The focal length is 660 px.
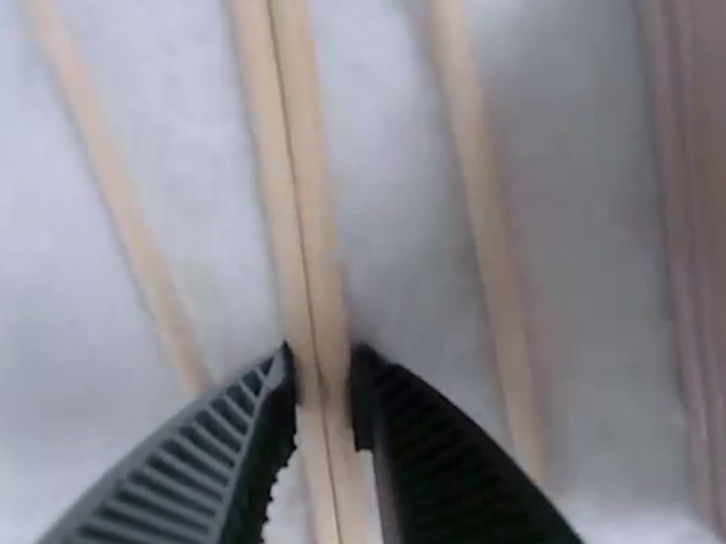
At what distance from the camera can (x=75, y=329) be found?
0.137 metres

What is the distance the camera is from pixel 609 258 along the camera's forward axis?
131 millimetres

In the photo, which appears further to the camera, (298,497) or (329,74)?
(298,497)

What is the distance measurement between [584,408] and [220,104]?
96mm

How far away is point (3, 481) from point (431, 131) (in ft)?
0.401

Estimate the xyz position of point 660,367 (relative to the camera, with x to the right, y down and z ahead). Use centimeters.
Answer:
(6.1, 1.9, 13.8)

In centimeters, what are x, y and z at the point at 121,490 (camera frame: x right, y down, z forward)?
(-3.7, 3.4, 10.2)

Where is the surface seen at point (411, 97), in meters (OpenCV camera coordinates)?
(0.009, -0.032, 0.122)

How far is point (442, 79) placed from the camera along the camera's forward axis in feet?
0.397

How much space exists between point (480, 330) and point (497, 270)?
14 millimetres

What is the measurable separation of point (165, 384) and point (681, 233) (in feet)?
0.356

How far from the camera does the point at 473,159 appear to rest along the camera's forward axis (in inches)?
4.93

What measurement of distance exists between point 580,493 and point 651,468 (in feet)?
0.053

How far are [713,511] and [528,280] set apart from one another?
6.8 centimetres

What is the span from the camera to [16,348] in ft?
0.455

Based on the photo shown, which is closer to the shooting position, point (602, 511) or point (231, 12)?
point (231, 12)

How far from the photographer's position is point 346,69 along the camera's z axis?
0.120 meters

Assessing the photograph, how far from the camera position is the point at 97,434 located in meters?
0.146

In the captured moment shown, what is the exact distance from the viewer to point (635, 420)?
0.142m

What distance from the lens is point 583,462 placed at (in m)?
0.146

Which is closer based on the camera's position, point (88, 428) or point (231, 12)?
point (231, 12)
